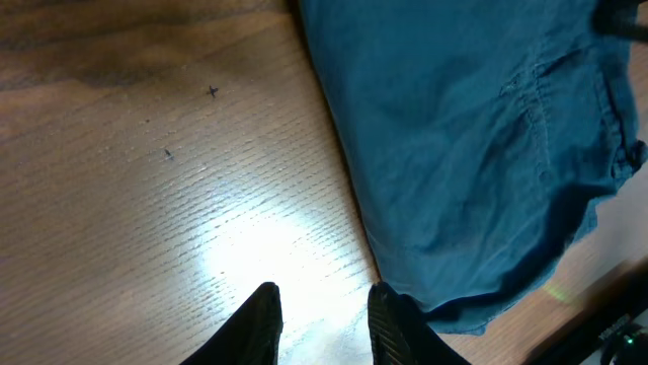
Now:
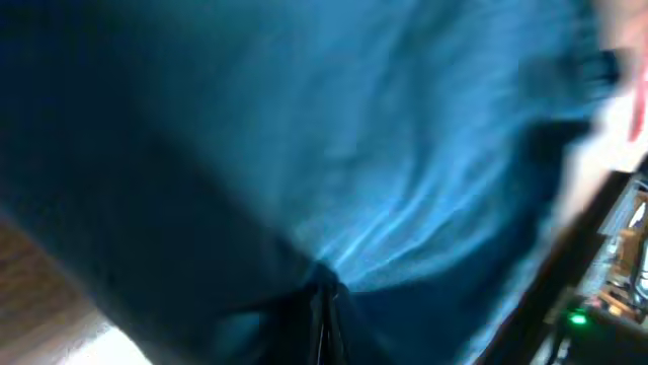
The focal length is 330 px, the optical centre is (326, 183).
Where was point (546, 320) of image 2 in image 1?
[601, 336]
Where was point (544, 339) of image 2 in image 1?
[600, 351]
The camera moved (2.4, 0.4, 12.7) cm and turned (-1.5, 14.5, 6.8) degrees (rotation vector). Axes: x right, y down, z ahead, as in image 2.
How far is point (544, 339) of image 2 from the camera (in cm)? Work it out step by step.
In image 1: (600, 351)
Lens distortion: small
Without the rotation = (600, 351) rotated by (1.5, -14.5, -6.8) degrees = (493, 292)
Shift in x = 493 - 544 = -51 px
Pixels from centre = 493 - 326 = 167 px
Depth = (focal length * move right - pixels from centre * move ahead) / shift = (330 * 2.4 - 167 * 12.7) / (-51) = (792 - 2120.9) / (-51) = -1328.9 / (-51) = 26.1 cm
